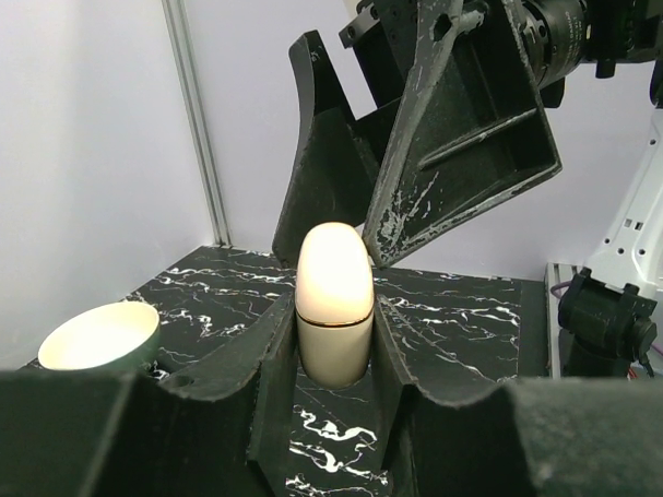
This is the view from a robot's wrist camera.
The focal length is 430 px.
For this image, determine the depth of the case @ (334, 302).

4.5 inches

For this image, determine the depth of the spot at (661, 158).

16.3 inches

For this image, determine the depth of the spot at (135, 74).

31.5 inches

For this image, determine the depth of the spot at (407, 129).

5.5 inches

For this image, determine the depth of the spot at (59, 362).

22.4 inches

For this image, determine the depth of the spot at (493, 377).

21.5 inches

depth from camera for the spot at (182, 275)

34.9 inches

Report the depth value at the spot at (355, 422).

19.9 inches

